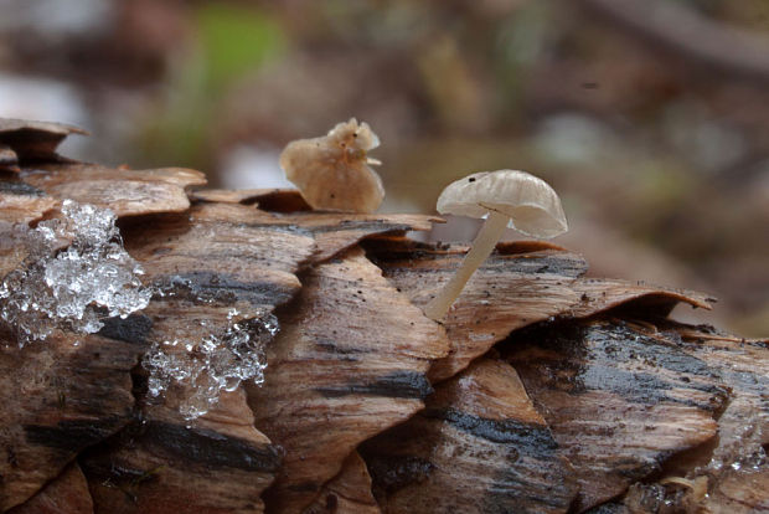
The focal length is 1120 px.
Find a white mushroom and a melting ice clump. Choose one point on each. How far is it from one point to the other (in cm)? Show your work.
White mushroom: pixel (501, 212), depth ≈ 6.7 cm
Melting ice clump: pixel (211, 363), depth ≈ 6.1 cm
Difference in the image plane ≈ 1.9 cm
Depth difference = 6.7 − 6.1 = 0.6 cm
Distance = √(difference in the image plane² + depth difference²) = √(1.9² + 0.6²) = 2.0 cm
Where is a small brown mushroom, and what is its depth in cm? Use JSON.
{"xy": [336, 169], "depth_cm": 7.7}
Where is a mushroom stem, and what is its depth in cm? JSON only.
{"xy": [468, 265], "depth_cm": 6.6}
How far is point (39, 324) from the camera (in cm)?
6.1
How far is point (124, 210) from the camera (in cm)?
6.7
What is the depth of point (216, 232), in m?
0.068
